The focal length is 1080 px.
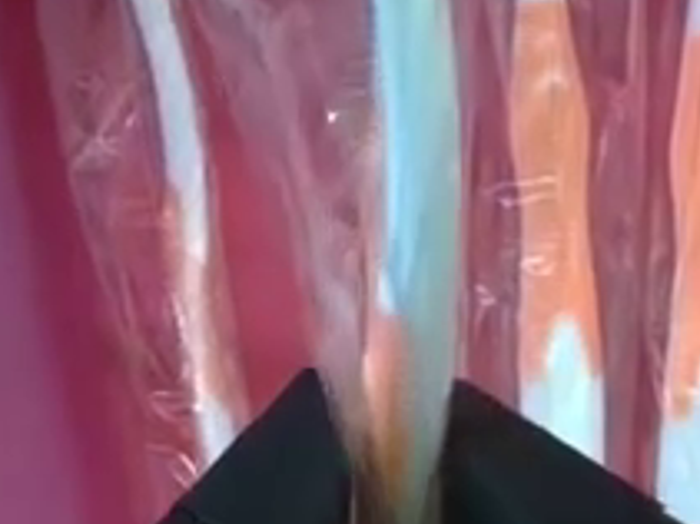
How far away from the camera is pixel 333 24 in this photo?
0.16 meters

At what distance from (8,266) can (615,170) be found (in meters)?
0.10

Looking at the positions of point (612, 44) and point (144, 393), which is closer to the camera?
point (612, 44)

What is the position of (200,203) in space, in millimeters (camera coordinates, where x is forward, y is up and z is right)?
(172, 9, -24)

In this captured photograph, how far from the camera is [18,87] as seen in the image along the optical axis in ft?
0.55

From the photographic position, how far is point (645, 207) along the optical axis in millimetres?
164

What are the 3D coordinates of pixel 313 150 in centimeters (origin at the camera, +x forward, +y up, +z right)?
(17.1, 1.8, -0.6)

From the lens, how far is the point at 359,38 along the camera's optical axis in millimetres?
163

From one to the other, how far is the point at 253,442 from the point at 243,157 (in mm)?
91

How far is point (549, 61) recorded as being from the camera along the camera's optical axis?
0.16 m

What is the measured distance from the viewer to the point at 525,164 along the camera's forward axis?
0.535 ft

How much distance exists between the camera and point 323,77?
0.17m

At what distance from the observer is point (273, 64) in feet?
0.55

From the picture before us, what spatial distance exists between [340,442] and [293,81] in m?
0.09

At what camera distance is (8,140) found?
16.7cm

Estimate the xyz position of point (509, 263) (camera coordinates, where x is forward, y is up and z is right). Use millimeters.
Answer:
(170, 0, 24)

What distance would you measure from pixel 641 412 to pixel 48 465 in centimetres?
9.7

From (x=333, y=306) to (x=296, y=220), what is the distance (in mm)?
16

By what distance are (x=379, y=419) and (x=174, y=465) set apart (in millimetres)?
102

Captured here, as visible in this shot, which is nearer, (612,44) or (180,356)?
(612,44)
